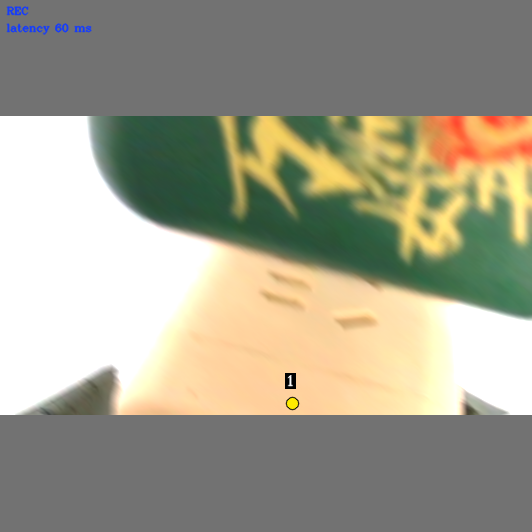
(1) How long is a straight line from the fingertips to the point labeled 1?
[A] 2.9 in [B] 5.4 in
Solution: A
